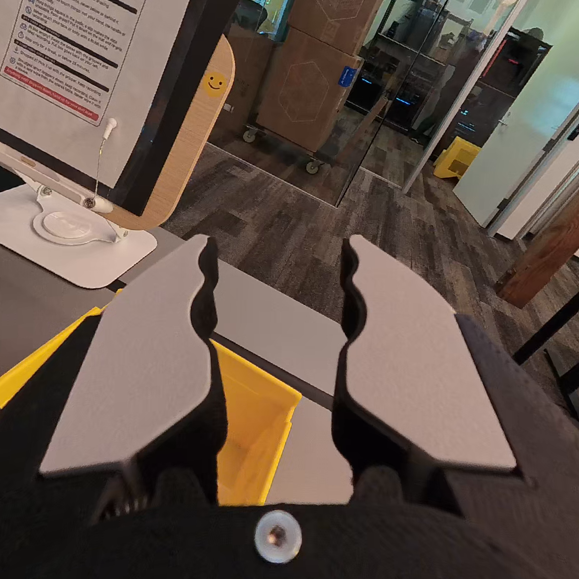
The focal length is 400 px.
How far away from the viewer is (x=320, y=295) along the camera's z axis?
201.1cm

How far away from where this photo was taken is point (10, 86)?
41.6 centimetres

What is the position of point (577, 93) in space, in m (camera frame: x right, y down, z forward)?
(2.514, -1.716, 3.364)

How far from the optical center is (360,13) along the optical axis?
8.297 feet

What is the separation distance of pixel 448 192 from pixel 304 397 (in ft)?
15.384

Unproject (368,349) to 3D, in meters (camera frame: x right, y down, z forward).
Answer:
(0.017, 0.012, 0.085)

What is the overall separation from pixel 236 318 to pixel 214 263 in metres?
0.474

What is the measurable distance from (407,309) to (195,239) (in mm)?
67

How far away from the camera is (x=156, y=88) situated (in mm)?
401

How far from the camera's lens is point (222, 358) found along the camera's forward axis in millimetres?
394

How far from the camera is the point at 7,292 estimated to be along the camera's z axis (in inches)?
18.23

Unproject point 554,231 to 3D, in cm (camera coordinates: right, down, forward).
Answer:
(172.7, -38.7, 257.5)

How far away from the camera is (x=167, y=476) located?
0.062 meters

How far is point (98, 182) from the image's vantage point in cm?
42.2

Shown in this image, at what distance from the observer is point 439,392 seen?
0.076 meters
